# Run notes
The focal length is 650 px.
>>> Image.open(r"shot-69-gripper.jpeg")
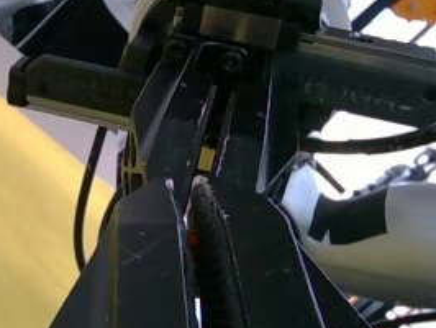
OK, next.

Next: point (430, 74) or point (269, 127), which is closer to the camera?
point (269, 127)
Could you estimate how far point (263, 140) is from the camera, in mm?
135
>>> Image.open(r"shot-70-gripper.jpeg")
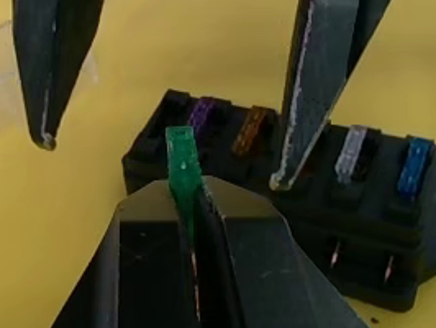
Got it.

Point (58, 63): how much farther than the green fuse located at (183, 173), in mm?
26
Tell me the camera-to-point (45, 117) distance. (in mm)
121
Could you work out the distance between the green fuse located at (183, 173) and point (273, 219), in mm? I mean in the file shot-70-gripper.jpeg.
21
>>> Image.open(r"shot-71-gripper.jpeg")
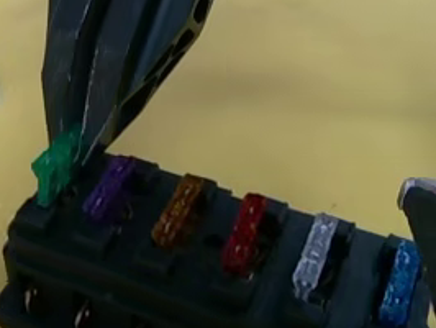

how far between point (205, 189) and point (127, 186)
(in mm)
19
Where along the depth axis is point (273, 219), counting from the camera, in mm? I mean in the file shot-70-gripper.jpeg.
78
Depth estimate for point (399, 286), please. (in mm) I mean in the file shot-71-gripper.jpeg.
140
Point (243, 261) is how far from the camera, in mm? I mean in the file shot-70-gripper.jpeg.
72
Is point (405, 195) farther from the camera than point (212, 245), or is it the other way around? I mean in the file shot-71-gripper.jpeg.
point (212, 245)
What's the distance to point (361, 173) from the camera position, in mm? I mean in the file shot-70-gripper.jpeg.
198
